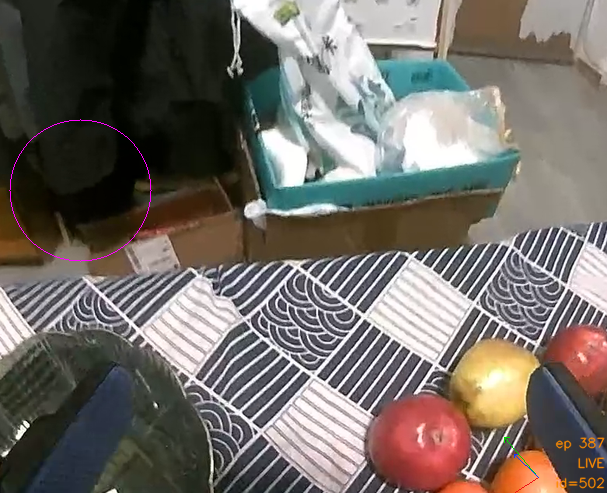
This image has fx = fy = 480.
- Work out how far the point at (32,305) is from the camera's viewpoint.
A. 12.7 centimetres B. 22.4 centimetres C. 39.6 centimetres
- C. 39.6 centimetres
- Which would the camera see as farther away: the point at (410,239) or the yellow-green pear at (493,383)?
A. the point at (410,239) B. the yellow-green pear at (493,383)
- A. the point at (410,239)
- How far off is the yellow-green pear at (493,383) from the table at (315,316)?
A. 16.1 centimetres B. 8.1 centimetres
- A. 16.1 centimetres
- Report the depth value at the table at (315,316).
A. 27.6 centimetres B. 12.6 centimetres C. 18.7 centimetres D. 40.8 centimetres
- D. 40.8 centimetres
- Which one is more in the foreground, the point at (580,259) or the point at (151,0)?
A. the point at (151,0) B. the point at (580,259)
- B. the point at (580,259)
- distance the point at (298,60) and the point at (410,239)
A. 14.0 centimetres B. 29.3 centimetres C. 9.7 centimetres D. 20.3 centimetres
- B. 29.3 centimetres
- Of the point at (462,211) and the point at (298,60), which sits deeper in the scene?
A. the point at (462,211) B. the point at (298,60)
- A. the point at (462,211)
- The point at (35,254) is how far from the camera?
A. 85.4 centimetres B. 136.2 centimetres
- A. 85.4 centimetres
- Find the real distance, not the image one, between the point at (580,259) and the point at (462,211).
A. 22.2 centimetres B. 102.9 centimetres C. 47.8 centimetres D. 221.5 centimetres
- A. 22.2 centimetres
